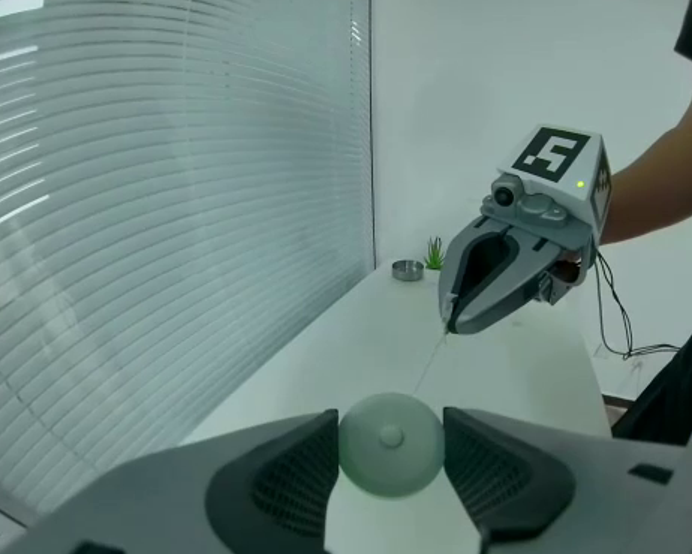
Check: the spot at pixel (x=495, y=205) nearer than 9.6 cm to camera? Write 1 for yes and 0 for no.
0
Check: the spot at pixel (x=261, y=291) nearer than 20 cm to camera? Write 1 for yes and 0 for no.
0
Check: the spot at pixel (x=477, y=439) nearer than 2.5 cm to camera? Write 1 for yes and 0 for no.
0
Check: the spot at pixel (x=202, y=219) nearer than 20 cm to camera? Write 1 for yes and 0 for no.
0
